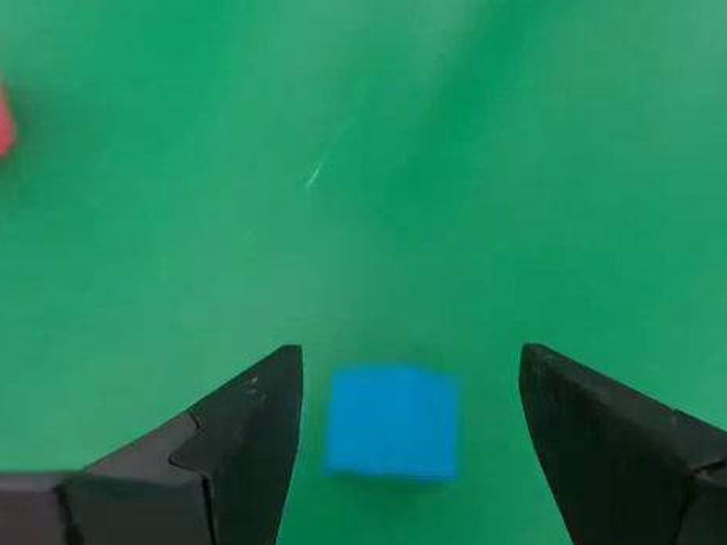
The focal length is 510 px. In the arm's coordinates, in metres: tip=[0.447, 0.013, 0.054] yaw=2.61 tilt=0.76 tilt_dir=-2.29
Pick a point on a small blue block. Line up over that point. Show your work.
Small blue block: pixel (393, 421)
Where the gripper would land: (380, 401)
Error right in the image ≈ 0.004 m
Error up in the image ≈ -0.006 m
Image right, in the arm's axes = (cos(yaw), sin(yaw)) = (cos(2.61), sin(2.61)) = (-0.862, 0.507)
Image up, in the arm's axes = (-sin(yaw), cos(yaw)) = (-0.507, -0.862)
Move = error right · image right + error up · image up = 0.004 · (-0.862, 0.507) + (-0.006) · (-0.507, -0.862) = (0.000, 0.007) m
Goal = tip + move = (0.447, 0.013) + (0.000, 0.007) = (0.447, 0.020) m
Length of the move = √(0.000² + 0.007²) = 0.007 m
Lined up before moving (within 0.02 m)? 0.007 < 0.02, so yes
